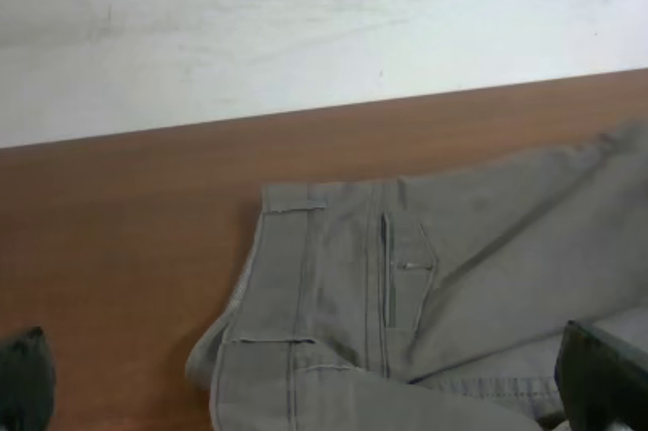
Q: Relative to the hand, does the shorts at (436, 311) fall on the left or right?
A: Going by the photo, right.
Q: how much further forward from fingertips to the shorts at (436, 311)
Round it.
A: The shorts at (436, 311): 19 centimetres.
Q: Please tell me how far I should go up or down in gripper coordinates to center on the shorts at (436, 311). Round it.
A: Shift 16 centimetres down.
